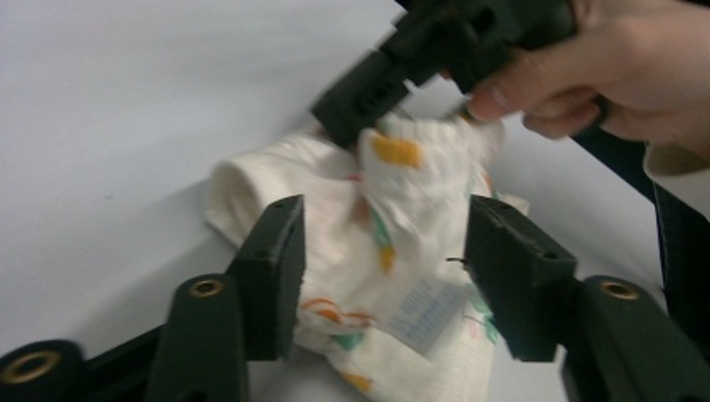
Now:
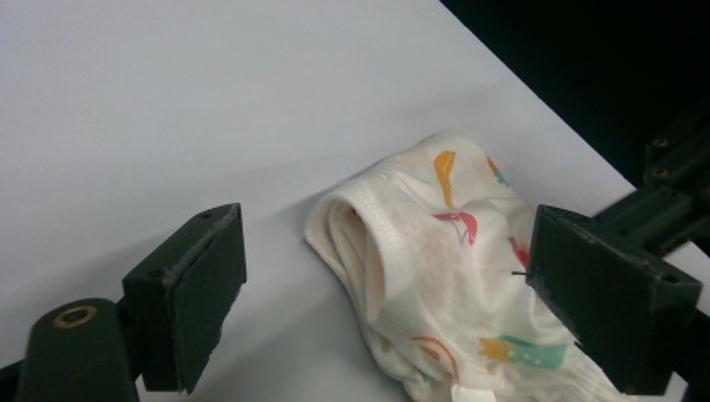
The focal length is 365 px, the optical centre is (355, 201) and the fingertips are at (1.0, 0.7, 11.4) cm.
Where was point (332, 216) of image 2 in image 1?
[233, 193]
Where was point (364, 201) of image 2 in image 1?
[254, 161]
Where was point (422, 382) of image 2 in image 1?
[341, 351]
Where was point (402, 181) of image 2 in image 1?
[306, 149]
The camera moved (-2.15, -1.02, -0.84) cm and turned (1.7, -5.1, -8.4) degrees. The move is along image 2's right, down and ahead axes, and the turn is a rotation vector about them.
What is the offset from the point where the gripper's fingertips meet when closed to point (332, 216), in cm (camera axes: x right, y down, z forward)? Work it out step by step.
Match in image 1: (233, 193)
Lens distortion: small
With the camera's turn undone = (233, 193) rotated by (-1.7, 5.1, 8.4) degrees = (270, 189)
Disparity in x = 270 - 332 = -62 px
Pixels from centre = 270 - 355 = -85 px
Depth = (focal length * move right - pixels from centre * move ahead) / disparity = (365 * (-2.15) - (-85) * (-0.84)) / (-62) = (-784.75 - 71.4) / (-62) = -856.15 / (-62) = 13.8 cm
Right of the camera = (x - centre x) * depth / focal length = (332 - 355) * 13.8 / 365 = -0.9 cm
Down from the camera = (y - centre y) * depth / focal length = (216 - 201) * 13.8 / 365 = 0.6 cm
Offset = (right, down, depth) - fingertips = (-0.9, 0.6, 13.8) - (1.0, 0.7, 11.4) = (-1.9, -0.1, 2.4) cm
If I closed now, would that point be between the fingertips? no
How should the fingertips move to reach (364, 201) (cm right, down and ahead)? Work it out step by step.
Match in image 1: (254, 161)
Lens distortion: small
With the camera's turn undone = (254, 161) rotated by (-1.7, 5.1, 8.4) degrees = (294, 161)
Disparity in x = 294 - 364 = -70 px
Pixels from centre = 294 - 355 = -61 px
Depth = (focal length * move right - pixels from centre * move ahead) / disparity = (365 * (-2.15) - (-61) * (-0.84)) / (-70) = (-784.75 - 51.24) / (-70) = -835.99 / (-70) = 11.9 cm
Right of the camera = (x - centre x) * depth / focal length = (364 - 355) * 11.9 / 365 = 0.3 cm
Down from the camera = (y - centre y) * depth / focal length = (201 - 201) * 11.9 / 365 = 0.0 cm
Offset = (right, down, depth) - fingertips = (0.3, 0.0, 11.9) - (1.0, 0.7, 11.4) = (-0.7, -0.7, 0.5) cm
If I closed now, would that point be between the fingertips? maybe
